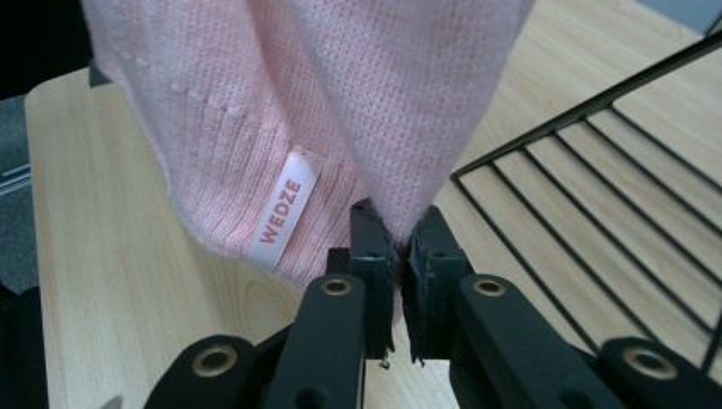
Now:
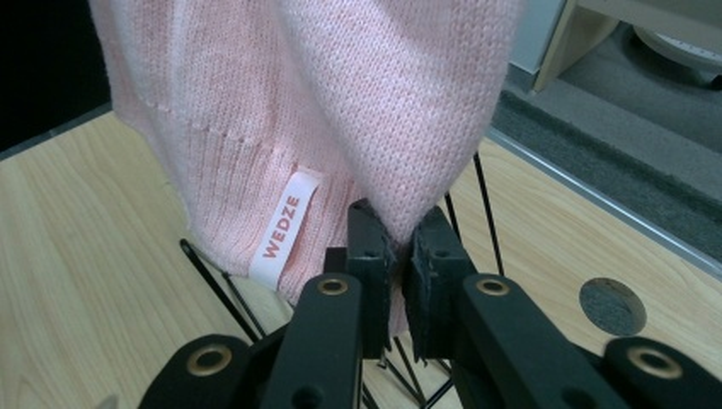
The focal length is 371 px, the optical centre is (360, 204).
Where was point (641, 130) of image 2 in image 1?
out of view
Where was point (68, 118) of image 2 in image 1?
hidden
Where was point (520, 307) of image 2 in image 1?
on the gripper
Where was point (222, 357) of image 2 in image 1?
on the gripper
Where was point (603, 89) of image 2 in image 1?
out of view
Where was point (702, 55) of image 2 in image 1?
out of view
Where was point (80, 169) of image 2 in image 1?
hidden
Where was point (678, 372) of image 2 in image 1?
on the gripper
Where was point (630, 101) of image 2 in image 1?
out of view
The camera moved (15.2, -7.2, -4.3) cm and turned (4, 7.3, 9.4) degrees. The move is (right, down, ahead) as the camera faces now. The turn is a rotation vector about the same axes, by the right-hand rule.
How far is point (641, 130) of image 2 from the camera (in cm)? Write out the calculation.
Same point in image 1: out of view, so can't triangulate
Depth ≈ 122.9 cm
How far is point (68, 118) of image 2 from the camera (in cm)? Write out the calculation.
Same point in image 1: hidden, so can't triangulate
Depth ≈ 127.3 cm
